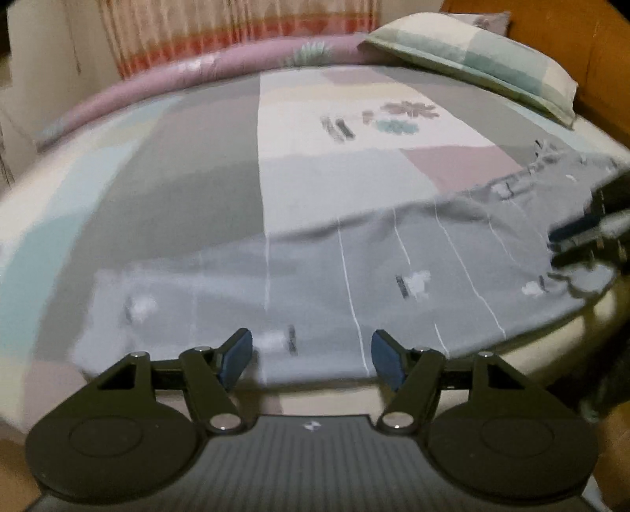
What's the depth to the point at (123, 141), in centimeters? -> Approximately 48 centimeters.
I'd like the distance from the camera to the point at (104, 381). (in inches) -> Looks like 3 inches.
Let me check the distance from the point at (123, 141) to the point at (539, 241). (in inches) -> Just about 27 inches.
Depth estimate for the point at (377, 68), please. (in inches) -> Depth: 29 inches.
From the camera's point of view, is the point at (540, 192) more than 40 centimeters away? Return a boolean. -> false
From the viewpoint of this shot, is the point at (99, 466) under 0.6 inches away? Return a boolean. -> false
